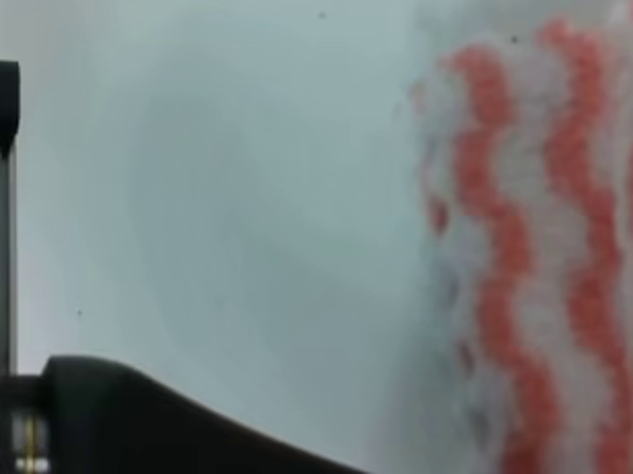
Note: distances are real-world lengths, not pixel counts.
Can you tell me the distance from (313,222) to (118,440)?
8.0 cm

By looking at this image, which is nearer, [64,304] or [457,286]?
[457,286]

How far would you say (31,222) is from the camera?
23.2 cm

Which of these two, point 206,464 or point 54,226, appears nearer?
point 206,464

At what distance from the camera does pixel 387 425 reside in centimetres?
19.5

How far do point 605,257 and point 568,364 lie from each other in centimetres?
1.4

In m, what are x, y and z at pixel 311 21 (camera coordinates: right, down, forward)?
(-0.001, -0.036, 0.206)

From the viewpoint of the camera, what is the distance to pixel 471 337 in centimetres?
16.1

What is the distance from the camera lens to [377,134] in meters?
0.198

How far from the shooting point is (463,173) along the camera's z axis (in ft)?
0.535

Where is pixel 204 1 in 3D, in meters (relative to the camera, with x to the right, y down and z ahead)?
(-0.019, -0.041, 0.216)

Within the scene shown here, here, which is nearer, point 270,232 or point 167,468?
point 167,468

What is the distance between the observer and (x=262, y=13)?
210 mm

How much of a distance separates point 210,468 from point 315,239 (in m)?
0.076

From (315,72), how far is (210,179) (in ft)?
0.086

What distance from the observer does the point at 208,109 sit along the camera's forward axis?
21.4cm

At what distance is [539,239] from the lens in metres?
0.157

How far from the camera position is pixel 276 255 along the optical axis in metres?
0.207

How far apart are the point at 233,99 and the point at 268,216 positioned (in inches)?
0.84

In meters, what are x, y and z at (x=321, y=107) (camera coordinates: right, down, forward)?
(0.001, -0.021, 0.204)
